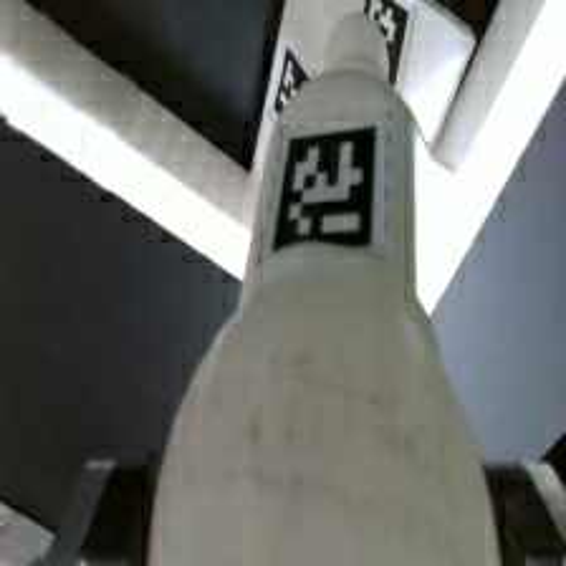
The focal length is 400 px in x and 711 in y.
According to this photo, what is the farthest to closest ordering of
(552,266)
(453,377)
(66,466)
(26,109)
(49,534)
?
(49,534) > (66,466) > (453,377) > (552,266) > (26,109)

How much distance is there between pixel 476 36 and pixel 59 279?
0.264 metres

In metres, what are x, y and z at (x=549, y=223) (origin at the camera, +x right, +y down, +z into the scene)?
(0.149, -0.018, 0.228)

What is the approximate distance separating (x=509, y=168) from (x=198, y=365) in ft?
0.683

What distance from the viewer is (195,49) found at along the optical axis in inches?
8.08

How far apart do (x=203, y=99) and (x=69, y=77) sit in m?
0.064

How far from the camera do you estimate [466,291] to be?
25.0cm

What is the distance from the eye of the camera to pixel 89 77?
0.200 meters

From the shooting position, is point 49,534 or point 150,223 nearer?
point 150,223

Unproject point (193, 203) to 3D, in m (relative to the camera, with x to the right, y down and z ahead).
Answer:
(-0.048, -0.022, 0.203)

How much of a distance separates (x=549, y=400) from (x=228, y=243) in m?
0.232

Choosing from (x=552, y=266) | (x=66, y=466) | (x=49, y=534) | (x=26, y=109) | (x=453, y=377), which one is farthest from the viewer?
(x=49, y=534)

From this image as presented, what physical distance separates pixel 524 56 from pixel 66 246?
10.26 inches

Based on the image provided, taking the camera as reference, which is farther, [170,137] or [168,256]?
[168,256]

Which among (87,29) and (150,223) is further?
(150,223)

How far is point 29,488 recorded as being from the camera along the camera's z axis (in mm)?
370

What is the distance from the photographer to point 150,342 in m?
0.286

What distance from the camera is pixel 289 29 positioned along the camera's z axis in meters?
0.189

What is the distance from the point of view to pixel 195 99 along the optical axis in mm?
216

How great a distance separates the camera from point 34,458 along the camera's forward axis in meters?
0.352

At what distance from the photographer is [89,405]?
12.52 inches

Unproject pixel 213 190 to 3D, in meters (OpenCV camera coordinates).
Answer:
(-0.038, -0.026, 0.208)

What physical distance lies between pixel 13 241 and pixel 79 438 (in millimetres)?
116
